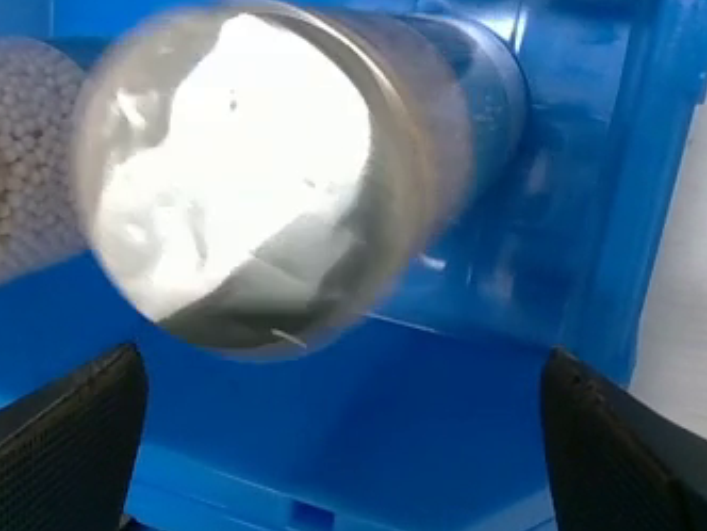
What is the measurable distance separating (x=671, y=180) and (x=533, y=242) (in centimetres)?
6.8

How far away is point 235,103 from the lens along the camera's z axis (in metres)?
0.128

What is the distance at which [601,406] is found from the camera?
11.3 centimetres

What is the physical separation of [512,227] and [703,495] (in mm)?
195

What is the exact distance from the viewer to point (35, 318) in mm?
264

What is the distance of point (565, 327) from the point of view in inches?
10.80

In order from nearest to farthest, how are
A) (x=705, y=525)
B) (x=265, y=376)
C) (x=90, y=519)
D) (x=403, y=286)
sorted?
(x=705, y=525)
(x=90, y=519)
(x=265, y=376)
(x=403, y=286)

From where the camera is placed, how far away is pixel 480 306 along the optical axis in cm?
28.3

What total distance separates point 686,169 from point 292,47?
17.1 centimetres

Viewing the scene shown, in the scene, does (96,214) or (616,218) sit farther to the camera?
(616,218)

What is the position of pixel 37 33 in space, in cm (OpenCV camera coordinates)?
(-11.3, -8.3, 30.0)

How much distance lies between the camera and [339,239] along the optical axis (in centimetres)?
12.8

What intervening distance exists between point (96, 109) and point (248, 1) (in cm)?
3.1

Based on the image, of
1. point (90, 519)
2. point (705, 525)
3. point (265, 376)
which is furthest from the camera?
point (265, 376)

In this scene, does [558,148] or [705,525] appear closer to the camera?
[705,525]

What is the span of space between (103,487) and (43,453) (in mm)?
25

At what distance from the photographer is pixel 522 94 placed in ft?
0.821

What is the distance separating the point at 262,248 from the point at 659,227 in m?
0.123

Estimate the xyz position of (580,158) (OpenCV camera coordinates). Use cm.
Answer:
(7.1, -3.3, 25.9)

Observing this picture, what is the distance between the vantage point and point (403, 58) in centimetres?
14.1

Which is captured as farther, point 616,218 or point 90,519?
point 616,218

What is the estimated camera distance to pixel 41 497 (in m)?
0.103

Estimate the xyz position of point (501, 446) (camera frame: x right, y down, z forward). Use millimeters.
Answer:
(41, 50, 227)
